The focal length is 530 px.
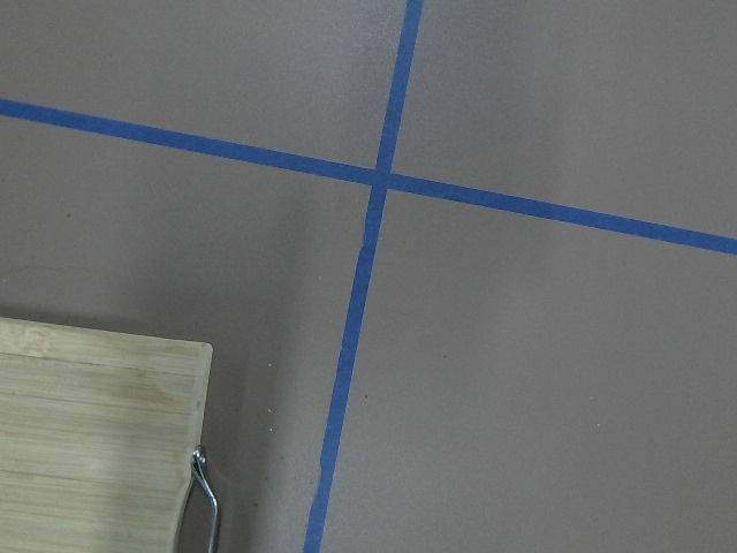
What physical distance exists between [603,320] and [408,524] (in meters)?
0.185

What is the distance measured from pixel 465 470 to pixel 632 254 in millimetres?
182

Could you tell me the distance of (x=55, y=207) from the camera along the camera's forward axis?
0.335 metres

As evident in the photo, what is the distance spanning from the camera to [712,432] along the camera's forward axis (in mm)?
355

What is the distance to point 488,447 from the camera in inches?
13.65

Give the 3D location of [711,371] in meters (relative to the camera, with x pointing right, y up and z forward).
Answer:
(0.230, -0.065, 0.356)

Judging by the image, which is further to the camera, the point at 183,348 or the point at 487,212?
the point at 487,212

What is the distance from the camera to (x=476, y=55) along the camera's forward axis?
353 millimetres

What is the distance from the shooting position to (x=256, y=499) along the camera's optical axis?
0.337 meters

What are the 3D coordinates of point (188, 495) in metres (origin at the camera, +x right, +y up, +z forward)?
(-0.111, -0.137, 0.328)

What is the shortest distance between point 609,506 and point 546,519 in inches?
1.71

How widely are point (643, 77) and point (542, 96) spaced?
7.1cm

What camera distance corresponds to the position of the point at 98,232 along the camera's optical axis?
336mm

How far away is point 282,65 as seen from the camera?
1.134ft

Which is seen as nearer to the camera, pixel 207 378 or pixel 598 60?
pixel 207 378

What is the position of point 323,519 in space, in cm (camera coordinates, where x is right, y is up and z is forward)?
(-2.9, -15.6, 34.0)

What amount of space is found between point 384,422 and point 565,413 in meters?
0.120

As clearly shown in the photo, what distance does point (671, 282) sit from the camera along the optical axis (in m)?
0.356

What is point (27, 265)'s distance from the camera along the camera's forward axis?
33.3 cm

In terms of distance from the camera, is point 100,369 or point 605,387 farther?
point 605,387

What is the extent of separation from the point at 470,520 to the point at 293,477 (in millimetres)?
118
